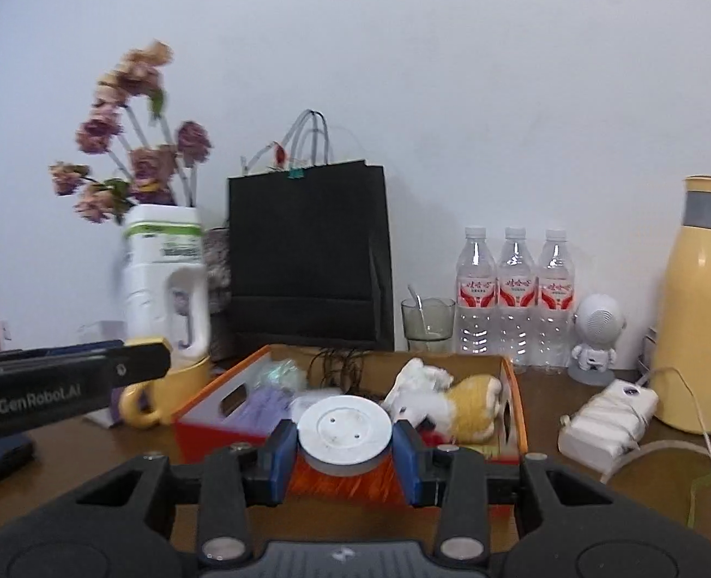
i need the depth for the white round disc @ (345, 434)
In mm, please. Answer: 136 millimeters.
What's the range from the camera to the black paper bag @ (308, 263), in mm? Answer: 608 millimeters.
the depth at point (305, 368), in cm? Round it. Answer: 55 centimeters.
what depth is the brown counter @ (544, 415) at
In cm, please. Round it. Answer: 46 centimeters.
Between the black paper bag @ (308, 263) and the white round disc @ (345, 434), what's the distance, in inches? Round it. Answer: 19 inches.
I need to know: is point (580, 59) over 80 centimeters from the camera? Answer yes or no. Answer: No.
